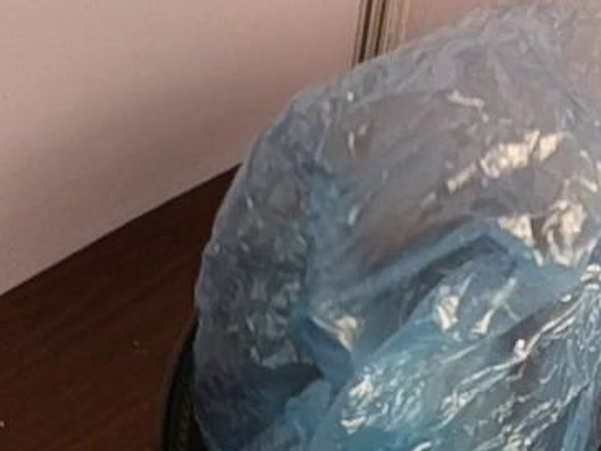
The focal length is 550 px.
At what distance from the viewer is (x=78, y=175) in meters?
0.528

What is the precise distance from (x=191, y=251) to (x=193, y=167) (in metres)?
0.122

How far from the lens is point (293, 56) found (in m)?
0.690

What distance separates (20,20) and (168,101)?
0.653 ft

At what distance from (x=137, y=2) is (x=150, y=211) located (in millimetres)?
242

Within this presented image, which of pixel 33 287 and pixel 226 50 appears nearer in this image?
pixel 33 287

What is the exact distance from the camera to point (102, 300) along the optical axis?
51.8 centimetres

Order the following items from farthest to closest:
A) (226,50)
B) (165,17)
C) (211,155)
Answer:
(211,155) → (226,50) → (165,17)

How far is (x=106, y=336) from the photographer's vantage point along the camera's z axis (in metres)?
0.484

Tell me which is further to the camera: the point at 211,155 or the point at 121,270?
the point at 211,155

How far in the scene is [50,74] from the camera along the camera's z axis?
1.473ft

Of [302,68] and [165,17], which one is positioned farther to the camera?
[302,68]

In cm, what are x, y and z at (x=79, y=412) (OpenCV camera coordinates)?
(-18.6, 15.6, 42.4)

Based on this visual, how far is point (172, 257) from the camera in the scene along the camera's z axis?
0.570 metres

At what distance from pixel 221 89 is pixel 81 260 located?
25.0cm

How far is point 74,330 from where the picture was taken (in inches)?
19.19

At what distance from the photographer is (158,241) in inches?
23.10

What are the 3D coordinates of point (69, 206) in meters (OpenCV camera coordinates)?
(-0.237, -0.020, 0.537)

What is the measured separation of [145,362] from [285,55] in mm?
414

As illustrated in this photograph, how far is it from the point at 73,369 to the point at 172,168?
0.264 metres

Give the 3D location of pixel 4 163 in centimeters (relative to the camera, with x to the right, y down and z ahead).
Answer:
(-27.0, -5.7, 45.5)

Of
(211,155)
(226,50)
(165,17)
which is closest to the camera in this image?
(165,17)

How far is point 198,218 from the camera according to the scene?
2.035 feet
